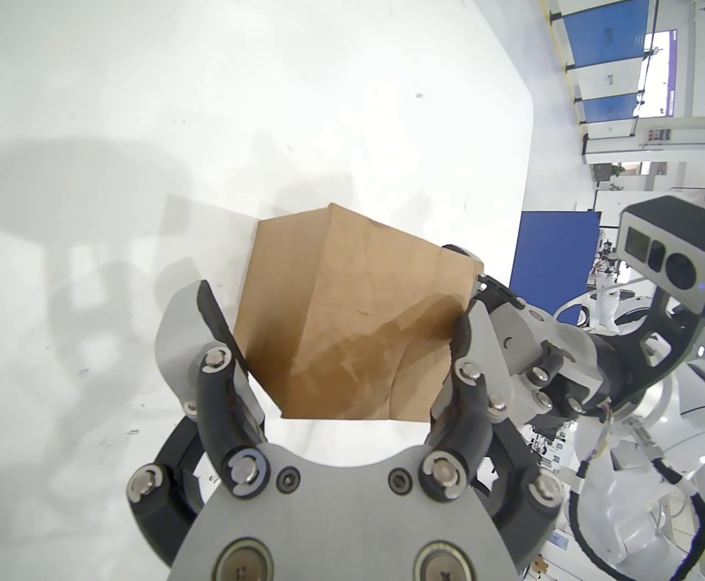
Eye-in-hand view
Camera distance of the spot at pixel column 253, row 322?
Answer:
Close to 13.0 cm.
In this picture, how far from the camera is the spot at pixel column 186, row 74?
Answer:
Somewhere near 11.4 cm.
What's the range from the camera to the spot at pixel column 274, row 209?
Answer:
That's 15.9 cm.
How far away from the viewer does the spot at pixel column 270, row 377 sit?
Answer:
That's 10.5 cm.
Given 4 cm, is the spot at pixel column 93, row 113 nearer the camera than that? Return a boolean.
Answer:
false
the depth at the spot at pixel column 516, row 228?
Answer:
Its depth is about 53.4 cm.
